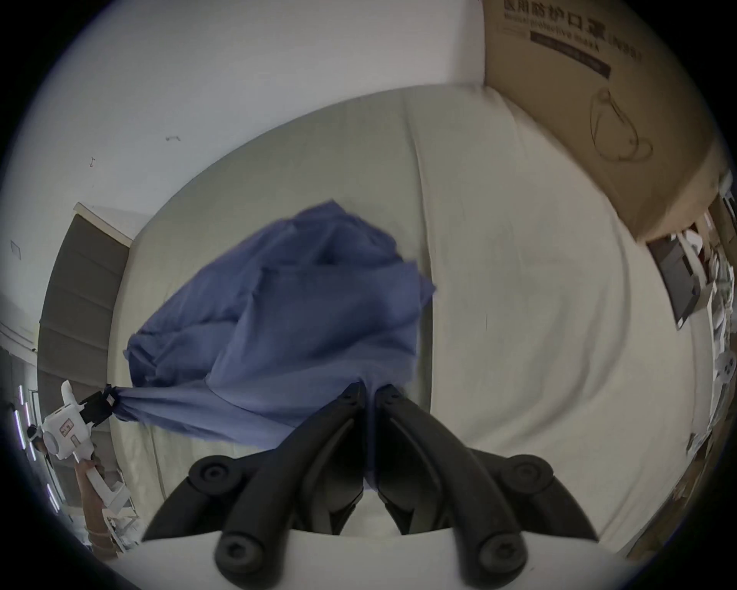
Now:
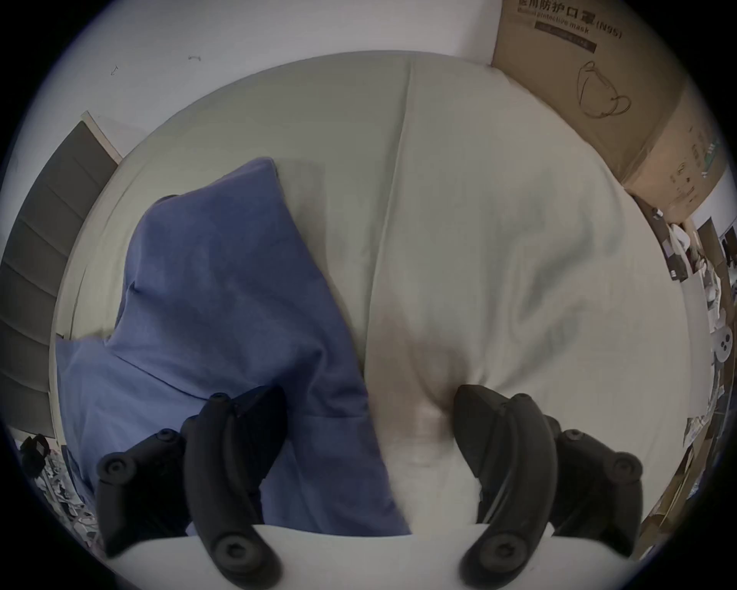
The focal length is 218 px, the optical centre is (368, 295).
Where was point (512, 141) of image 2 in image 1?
[528, 270]
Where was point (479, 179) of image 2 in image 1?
[491, 363]
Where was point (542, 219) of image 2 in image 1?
[540, 382]
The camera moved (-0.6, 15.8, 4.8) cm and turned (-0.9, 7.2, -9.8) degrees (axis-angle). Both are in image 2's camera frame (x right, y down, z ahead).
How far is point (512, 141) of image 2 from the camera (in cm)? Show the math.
Match in image 1: (528, 270)
Lens distortion: too large to triangulate
Estimated depth ≈ 15.6 cm
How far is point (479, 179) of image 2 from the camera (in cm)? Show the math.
Match in image 1: (491, 363)
Lens distortion: too large to triangulate
Estimated depth ≈ 13.3 cm
